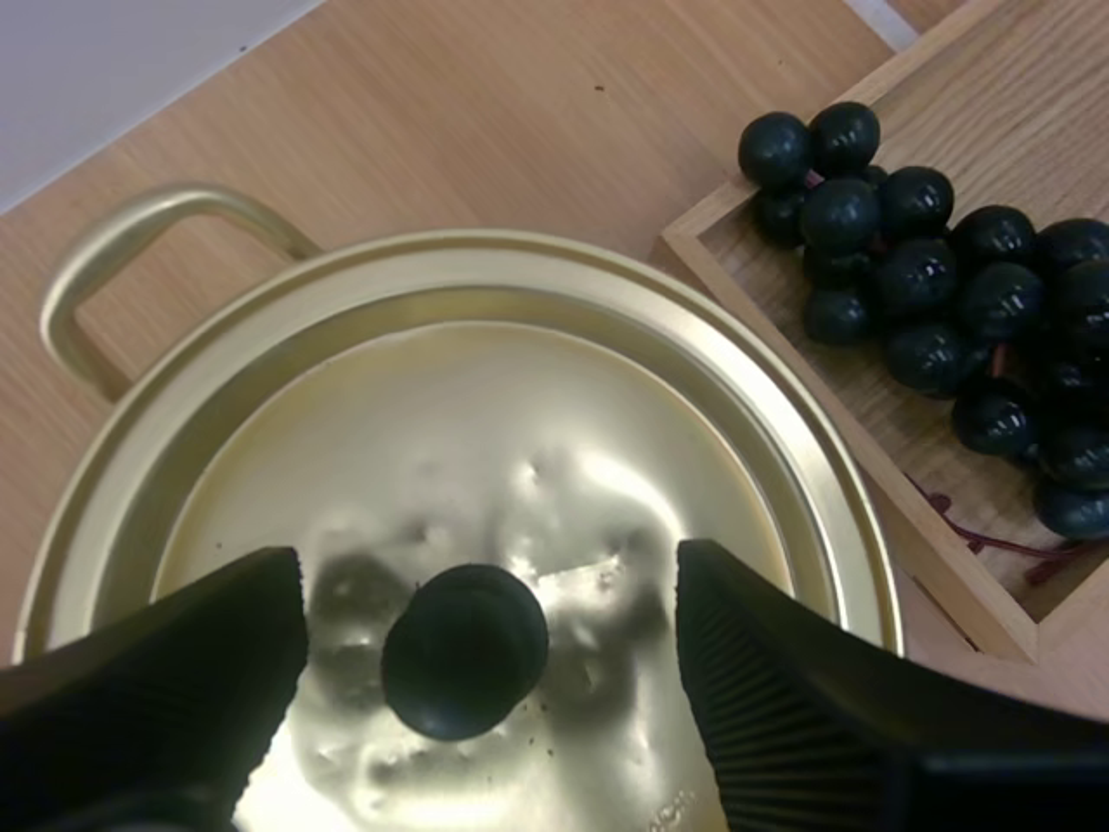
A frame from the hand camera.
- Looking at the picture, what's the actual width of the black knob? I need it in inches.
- about 1.3 inches
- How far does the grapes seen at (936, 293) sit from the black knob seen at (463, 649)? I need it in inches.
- about 5.9 inches
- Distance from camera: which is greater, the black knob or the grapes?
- the grapes
